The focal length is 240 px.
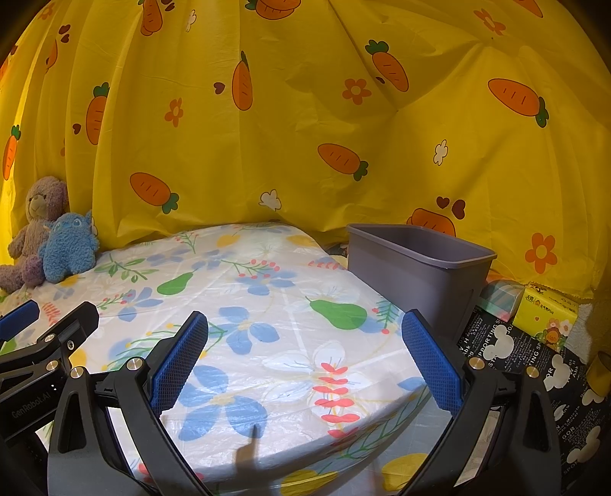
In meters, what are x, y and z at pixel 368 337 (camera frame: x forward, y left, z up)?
(0.264, -0.078, -0.106)

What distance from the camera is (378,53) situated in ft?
1.42

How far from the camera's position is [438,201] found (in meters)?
0.53

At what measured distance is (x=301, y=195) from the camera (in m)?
0.66

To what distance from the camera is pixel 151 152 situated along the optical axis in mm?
510

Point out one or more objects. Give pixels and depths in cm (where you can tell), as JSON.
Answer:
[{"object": "plaid packet", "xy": [498, 297], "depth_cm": 35.5}, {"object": "yellow tissue pack", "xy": [546, 317]}, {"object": "yellow tape roll", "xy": [600, 371]}, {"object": "black mat", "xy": [508, 343]}, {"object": "grey plastic bin", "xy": [416, 267], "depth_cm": 28.0}]

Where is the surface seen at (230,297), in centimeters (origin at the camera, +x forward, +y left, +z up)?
(34.9, 11.5, -7.4)

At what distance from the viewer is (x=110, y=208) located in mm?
435

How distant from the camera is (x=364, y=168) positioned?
683 mm

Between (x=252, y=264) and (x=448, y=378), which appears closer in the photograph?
(x=448, y=378)

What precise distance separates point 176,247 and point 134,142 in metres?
0.33

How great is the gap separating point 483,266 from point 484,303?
0.490ft

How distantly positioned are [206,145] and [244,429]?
1.869 ft

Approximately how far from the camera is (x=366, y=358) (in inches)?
9.15

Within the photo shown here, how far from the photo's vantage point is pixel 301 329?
0.28 meters

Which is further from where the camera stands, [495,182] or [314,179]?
[314,179]

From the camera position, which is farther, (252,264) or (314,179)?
(314,179)

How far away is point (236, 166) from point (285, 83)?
1.000 ft
